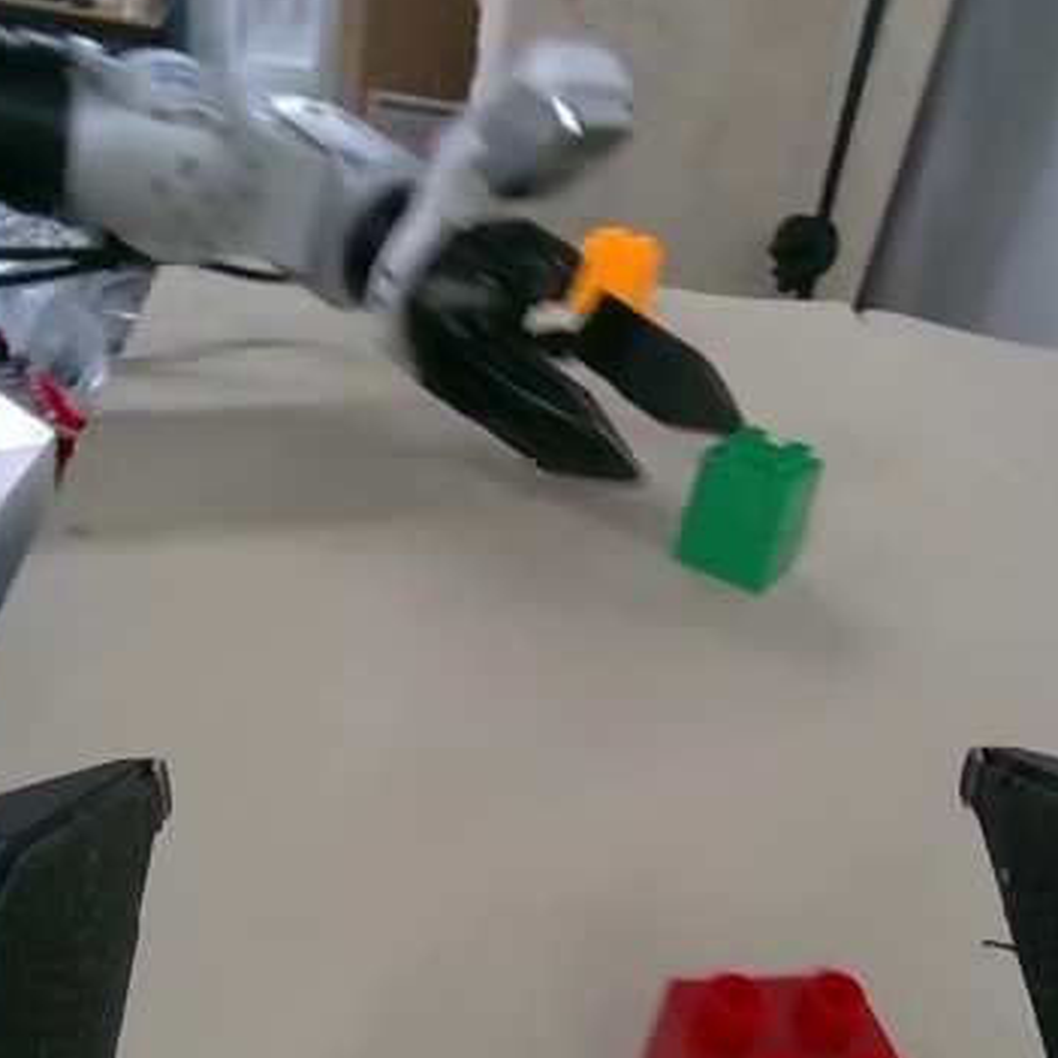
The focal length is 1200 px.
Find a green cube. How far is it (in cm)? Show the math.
Location: (739, 535)
Edges: (725, 579), (771, 442)
Span in pixels = √((771 − 725)² + (579 − 442)²) = 145 px
Real span ≈ 4.4 cm
Distance = focal length × real span ÷ span in pixels = 1200 × 4.4 ÷ 145 = 36.4 cm
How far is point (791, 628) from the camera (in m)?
0.36
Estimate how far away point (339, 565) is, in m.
0.35
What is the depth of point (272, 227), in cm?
39.2
